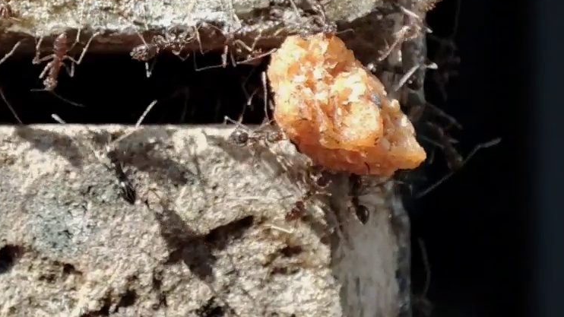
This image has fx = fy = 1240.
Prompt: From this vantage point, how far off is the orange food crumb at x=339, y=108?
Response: Approximately 95 mm.

